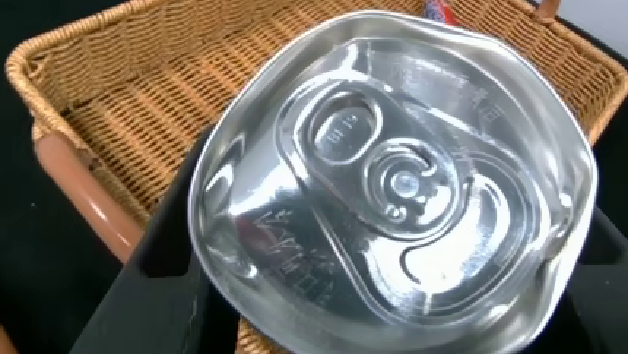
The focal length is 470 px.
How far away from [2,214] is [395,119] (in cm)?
30.3

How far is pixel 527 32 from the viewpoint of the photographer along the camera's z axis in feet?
1.428

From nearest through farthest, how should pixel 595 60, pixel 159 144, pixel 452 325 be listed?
pixel 452 325, pixel 159 144, pixel 595 60

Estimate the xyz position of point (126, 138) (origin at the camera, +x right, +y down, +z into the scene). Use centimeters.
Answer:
(-13.6, -2.9, 34.4)

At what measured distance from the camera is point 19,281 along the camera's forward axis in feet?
0.924

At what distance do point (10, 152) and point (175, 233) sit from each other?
0.296 metres

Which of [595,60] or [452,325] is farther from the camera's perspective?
[595,60]

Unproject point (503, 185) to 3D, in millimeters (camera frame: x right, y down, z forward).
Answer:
(32, 1, 79)

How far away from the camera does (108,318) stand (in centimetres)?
7.3

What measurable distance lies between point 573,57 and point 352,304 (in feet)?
1.415

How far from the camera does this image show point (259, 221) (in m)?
0.079

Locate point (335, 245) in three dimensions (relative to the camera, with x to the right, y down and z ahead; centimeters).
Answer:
(0.4, 1.1, 7.7)

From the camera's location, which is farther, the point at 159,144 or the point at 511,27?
the point at 511,27

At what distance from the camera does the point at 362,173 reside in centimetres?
8.0

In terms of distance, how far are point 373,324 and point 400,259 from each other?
0.42 inches

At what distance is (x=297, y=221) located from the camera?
0.257ft

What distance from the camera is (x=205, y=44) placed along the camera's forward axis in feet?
1.334

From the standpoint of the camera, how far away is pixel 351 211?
7.8 cm

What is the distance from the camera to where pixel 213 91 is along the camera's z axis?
384 mm

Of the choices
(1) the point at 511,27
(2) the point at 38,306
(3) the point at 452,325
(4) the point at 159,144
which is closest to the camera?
(3) the point at 452,325

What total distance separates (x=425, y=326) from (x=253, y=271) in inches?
1.11

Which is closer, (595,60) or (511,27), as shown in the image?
(595,60)
